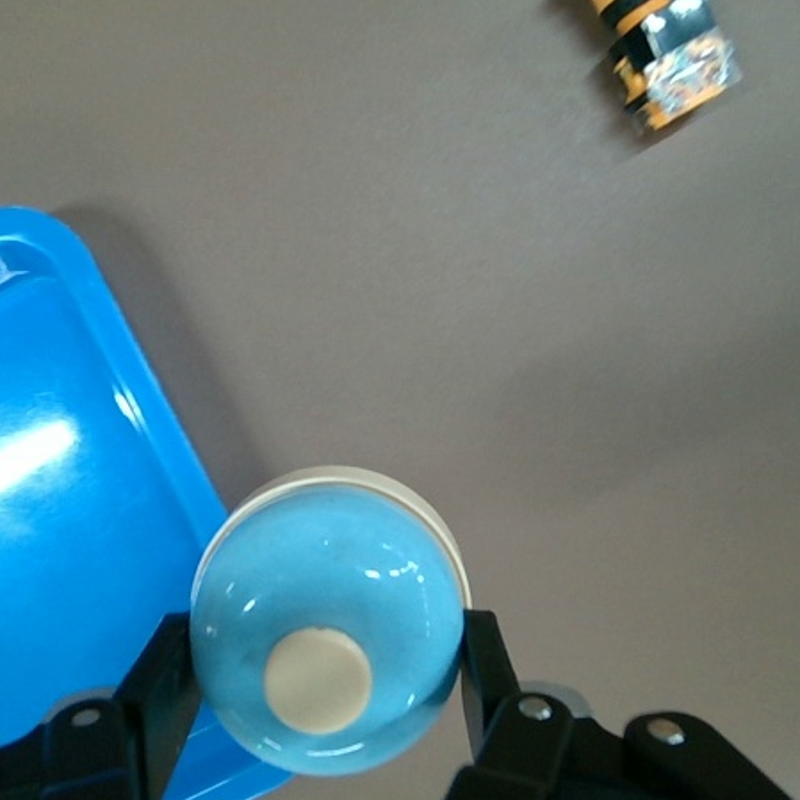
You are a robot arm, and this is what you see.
Set the gripper width for the bell: how wide is it? Tell me briefly. About 5.5 centimeters, judging by the image.
Checking: how far is the bell from my camera right now? Tell me briefly. I'd estimate 12.8 centimeters.
